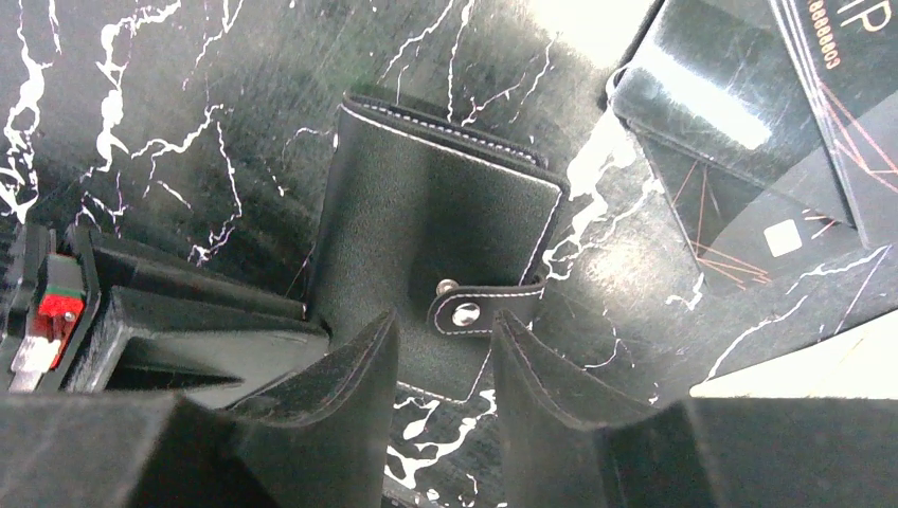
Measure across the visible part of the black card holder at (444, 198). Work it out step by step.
Actual size ≈ 8.4 cm
Edges: (320, 227), (544, 282)
Size in the image = sqrt((544 - 320)^2 + (282 - 227)^2) = 231 px
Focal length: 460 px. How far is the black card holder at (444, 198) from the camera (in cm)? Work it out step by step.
Distance = focal length * actual size / size in the image = 460 * 8.4 / 231 = 16.7 cm
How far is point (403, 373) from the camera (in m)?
0.184
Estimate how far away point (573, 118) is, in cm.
15.1
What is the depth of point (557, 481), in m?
0.061
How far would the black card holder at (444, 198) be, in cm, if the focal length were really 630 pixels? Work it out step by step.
Distance = focal length * actual size / size in the image = 630 * 8.4 / 231 = 22.9 cm
